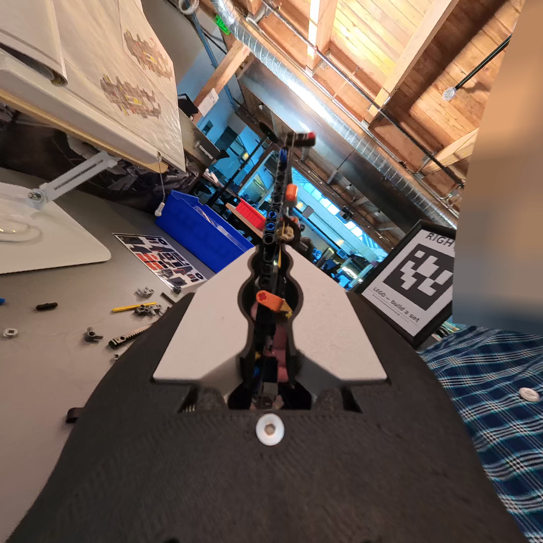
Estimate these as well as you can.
What is the true 3D distance from pixel column 5, row 218 to pixel column 12, row 150?
A. 7.0 in
B. 4.5 in
Answer:
A
In this picture, how far from the camera is pixel column 12, row 150?
A. 14.0 in
B. 23.3 in
C. 64.8 in
D. 38.9 in
Answer:
A
Is it the case that pixel column 5, row 218 is closer to the camera than pixel column 371, row 1?
A. No
B. Yes
Answer:
B
What's the length of the vector from pixel column 180, row 344 to pixel column 448, row 224?
A. 94.2 in
B. 182.6 in
C. 48.6 in
Answer:
B
How far away does pixel column 180, row 344 sit from the point where this was shot?
A. 2.9 in
B. 1.7 in
C. 1.0 in
Answer:
A
What's the depth of pixel column 74, row 55 in this frame?
A. 16.2 in
B. 8.4 in
C. 4.3 in
D. 2.2 in
Answer:
B
Find the depth of pixel column 448, row 224.
A. 229.2 in
B. 143.4 in
Answer:
B
